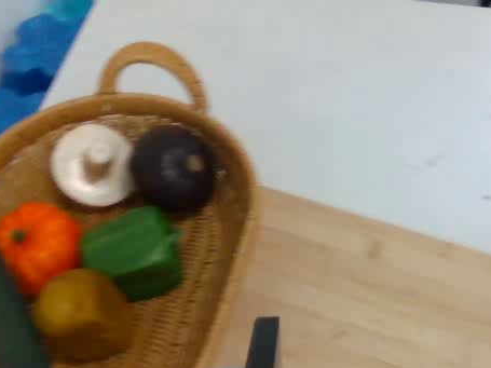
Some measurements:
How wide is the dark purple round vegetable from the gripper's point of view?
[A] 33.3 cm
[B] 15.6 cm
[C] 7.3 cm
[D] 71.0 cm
[C] 7.3 cm

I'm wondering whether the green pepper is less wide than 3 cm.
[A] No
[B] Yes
[A] No

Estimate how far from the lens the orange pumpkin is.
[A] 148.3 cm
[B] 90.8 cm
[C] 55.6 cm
[C] 55.6 cm

